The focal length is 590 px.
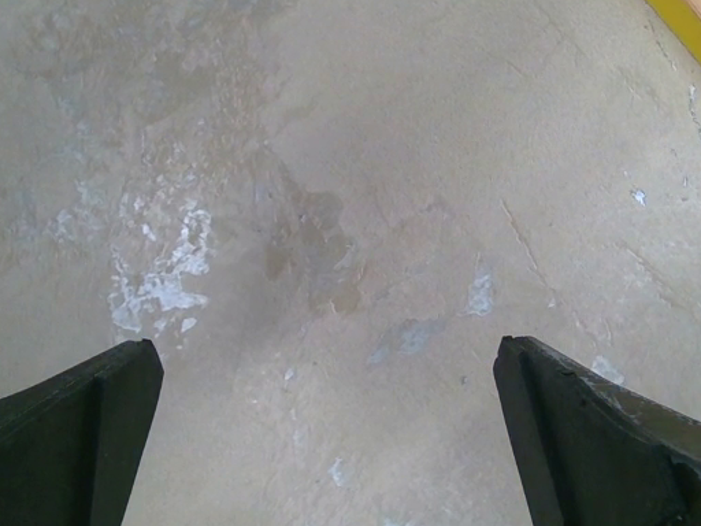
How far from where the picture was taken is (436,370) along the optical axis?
0.28 meters

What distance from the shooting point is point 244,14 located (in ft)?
0.88

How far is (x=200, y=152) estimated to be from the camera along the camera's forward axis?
27.2 cm

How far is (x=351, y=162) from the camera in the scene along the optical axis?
0.27 metres

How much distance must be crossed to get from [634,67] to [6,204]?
0.980ft

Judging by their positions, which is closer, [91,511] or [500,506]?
[91,511]

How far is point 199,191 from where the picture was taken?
0.27 meters

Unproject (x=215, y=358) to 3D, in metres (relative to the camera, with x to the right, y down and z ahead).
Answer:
(-0.063, 0.044, 0.276)

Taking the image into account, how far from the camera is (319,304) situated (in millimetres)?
274

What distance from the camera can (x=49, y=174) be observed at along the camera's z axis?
0.896ft

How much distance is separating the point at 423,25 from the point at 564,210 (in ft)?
0.35

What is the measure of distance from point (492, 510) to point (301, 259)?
14.8 centimetres

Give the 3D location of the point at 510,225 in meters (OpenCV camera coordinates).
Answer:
(0.074, -0.018, 0.272)

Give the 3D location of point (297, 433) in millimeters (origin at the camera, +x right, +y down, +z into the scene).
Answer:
(-25, 80, 277)

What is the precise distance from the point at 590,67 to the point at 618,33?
0.02 meters

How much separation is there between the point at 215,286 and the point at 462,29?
0.16 metres

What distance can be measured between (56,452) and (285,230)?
18.0 cm

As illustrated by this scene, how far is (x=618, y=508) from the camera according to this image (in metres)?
0.09

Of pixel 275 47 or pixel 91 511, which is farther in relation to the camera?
pixel 275 47

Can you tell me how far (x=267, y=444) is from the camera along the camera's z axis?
0.28m
